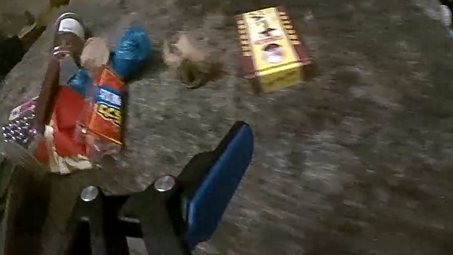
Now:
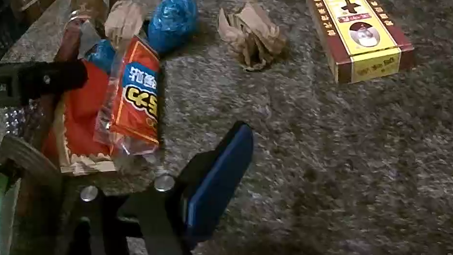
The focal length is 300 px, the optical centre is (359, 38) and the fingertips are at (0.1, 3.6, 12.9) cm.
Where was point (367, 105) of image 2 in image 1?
[271, 109]
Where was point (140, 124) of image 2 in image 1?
[108, 131]
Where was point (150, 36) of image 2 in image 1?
[115, 64]
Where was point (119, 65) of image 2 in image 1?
[91, 87]
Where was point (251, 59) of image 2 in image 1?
[188, 79]
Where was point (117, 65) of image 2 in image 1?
[90, 87]
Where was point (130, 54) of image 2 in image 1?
[100, 79]
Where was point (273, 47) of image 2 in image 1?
[203, 68]
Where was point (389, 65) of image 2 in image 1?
[292, 77]
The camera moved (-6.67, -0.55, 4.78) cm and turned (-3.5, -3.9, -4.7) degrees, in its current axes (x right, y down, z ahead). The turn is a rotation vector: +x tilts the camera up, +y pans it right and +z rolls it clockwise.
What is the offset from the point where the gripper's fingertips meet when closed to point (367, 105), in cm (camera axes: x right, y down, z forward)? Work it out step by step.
Match in image 1: (271, 109)
Lens distortion: too large to triangulate
Depth by eye ≈ 19.7 cm
Right of the camera = (x − centre x) × depth ÷ focal length = (367 − 359) × 19.7 ÷ 300 = 0.5 cm
Down from the camera = (y − centre y) × depth ÷ focal length = (105 − 38) × 19.7 ÷ 300 = 4.4 cm
Offset = (right, down, depth) − fingertips = (0.5, 4.4, 19.7) − (0.1, 3.6, 12.9) = (0.4, 0.8, 6.8) cm
Between the fingers? no
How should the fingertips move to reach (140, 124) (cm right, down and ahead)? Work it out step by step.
Match in image 1: (108, 131)
Lens distortion: too large to triangulate
Depth by eye ≈ 14.8 cm
Right of the camera ≈ -14.1 cm
Down from the camera ≈ 5.5 cm
Offset = (right, down, depth) − fingertips = (-14.1, 5.5, 14.8) − (0.1, 3.6, 12.9) = (-14.2, 1.9, 1.9) cm
Between the fingers? no
